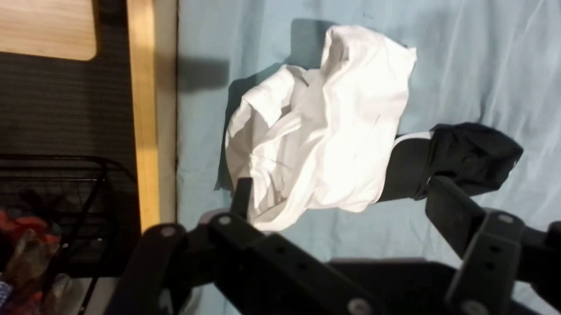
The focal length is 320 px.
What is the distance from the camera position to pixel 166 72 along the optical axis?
0.299 metres

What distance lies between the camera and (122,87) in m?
1.211

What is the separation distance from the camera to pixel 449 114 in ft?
1.669

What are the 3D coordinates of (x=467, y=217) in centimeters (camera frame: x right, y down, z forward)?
(7.3, 2.3, 12.7)

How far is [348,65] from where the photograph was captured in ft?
1.141

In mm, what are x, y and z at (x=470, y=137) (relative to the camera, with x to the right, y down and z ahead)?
(301, -34, 514)

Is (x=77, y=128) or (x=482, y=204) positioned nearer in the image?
(x=482, y=204)

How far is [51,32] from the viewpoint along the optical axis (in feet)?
1.215

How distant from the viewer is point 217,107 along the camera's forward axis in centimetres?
41.8

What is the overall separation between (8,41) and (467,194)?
69.3 centimetres

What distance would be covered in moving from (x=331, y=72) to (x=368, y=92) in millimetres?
65

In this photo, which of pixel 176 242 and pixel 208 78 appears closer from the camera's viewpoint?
pixel 176 242

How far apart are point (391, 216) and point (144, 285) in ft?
1.891

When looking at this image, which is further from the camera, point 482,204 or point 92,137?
point 92,137

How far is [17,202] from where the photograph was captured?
1351 millimetres

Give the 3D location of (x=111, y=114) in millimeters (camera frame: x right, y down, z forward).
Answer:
(-668, -173, 1258)

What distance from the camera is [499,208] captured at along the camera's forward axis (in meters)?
0.645

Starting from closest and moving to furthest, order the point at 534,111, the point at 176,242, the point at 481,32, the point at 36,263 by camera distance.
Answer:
the point at 176,242 < the point at 481,32 < the point at 534,111 < the point at 36,263

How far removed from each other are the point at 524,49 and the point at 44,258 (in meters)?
1.532

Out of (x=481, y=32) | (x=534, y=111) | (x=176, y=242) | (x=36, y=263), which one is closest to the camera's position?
(x=176, y=242)

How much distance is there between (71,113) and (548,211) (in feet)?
4.900

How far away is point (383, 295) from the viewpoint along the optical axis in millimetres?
84

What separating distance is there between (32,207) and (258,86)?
4.799 ft
